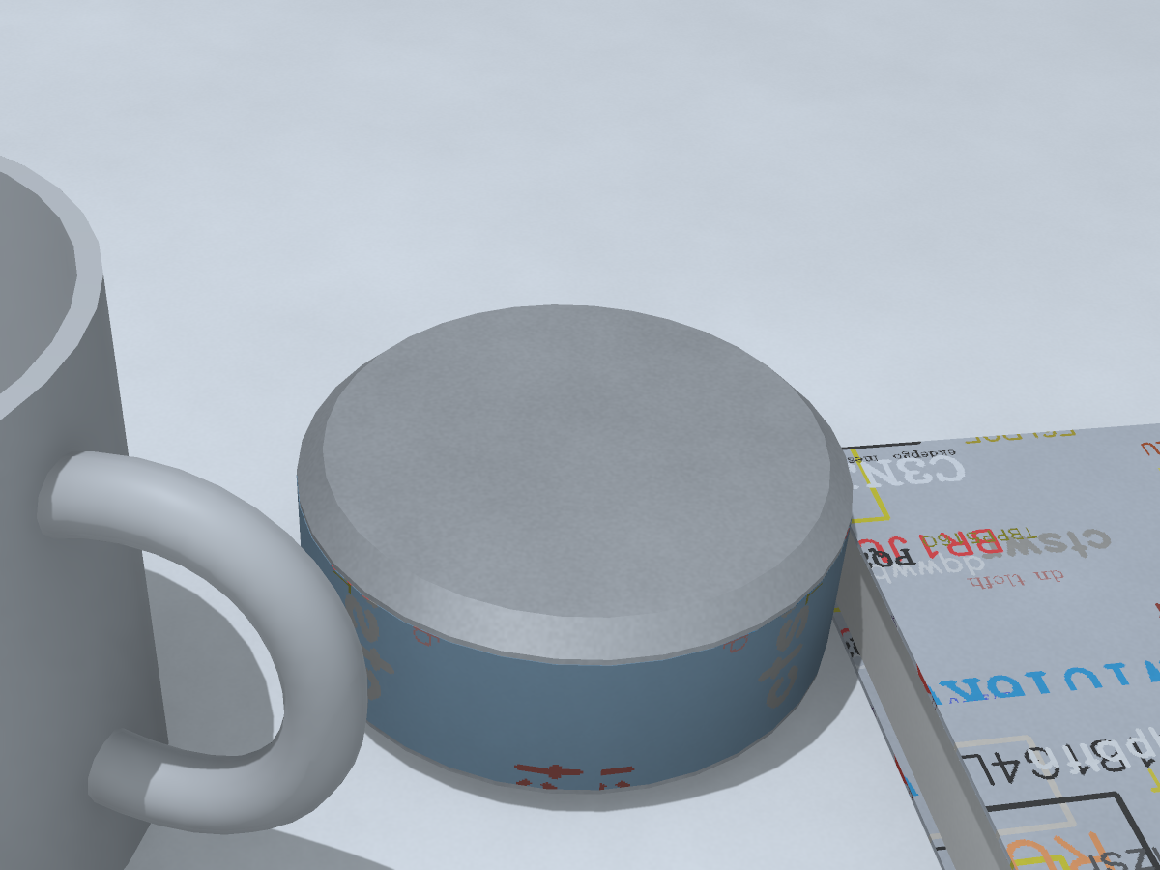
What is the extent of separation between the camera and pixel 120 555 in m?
0.21

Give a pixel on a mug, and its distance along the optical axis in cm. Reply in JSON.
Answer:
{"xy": [98, 591], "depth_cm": 20.5}

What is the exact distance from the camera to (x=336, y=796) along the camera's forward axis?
243 millimetres

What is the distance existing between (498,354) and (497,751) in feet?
0.22

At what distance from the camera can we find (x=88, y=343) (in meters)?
0.19

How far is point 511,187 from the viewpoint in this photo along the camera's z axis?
389 mm

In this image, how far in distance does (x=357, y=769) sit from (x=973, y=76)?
28.6 centimetres

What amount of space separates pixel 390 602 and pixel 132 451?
94 mm

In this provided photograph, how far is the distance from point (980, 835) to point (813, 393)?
0.393 ft

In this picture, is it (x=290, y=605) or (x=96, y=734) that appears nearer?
(x=290, y=605)

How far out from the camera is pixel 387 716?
0.24 metres

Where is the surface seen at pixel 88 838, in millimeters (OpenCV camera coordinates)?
(-64, 53, 219)

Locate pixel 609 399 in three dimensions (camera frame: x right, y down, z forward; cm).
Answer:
(0.5, -0.6, 26.5)

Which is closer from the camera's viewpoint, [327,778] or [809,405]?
[327,778]

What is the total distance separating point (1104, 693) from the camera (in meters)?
0.24

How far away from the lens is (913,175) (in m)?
0.40

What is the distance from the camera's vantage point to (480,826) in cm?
24.0

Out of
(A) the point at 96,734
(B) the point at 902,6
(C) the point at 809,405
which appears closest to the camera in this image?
(A) the point at 96,734
